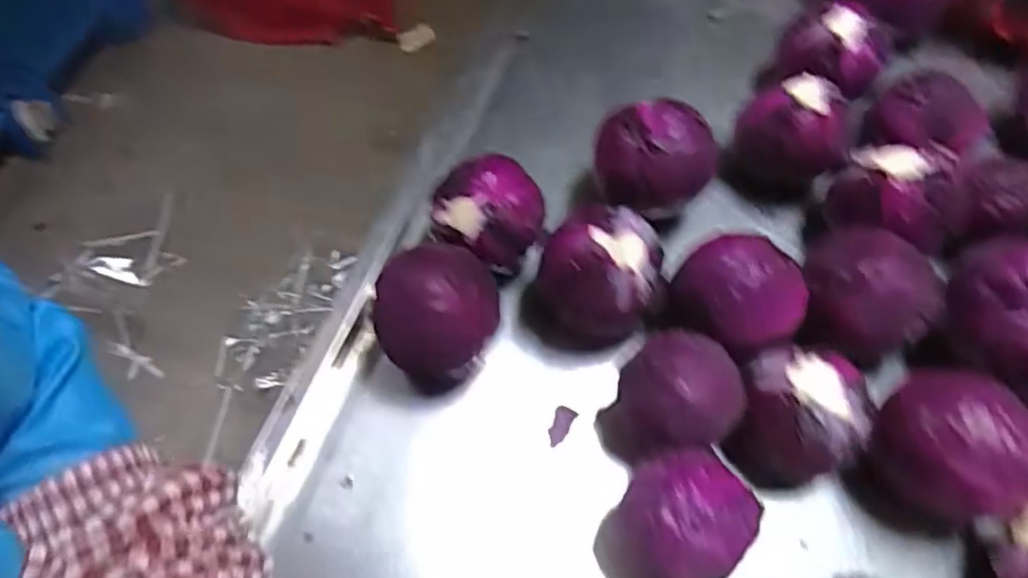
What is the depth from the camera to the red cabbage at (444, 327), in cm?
53.5
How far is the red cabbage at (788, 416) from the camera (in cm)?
52.9
